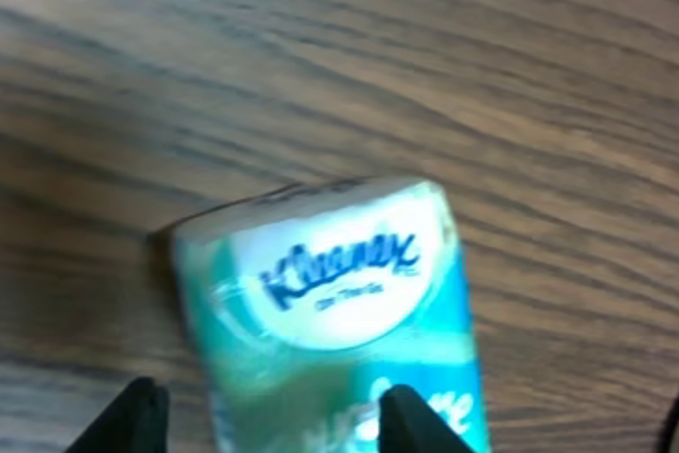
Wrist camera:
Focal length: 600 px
Shift the hand to face the Kleenex pack seen at (321, 268): how much over and up or down? (Unit: millimeters) right: 5, then up: 18
Report the distance the Kleenex pack seen at (321, 268) lies ahead of the fingertips along the gripper's heading. (Unit: millimeters) Just the number. 15
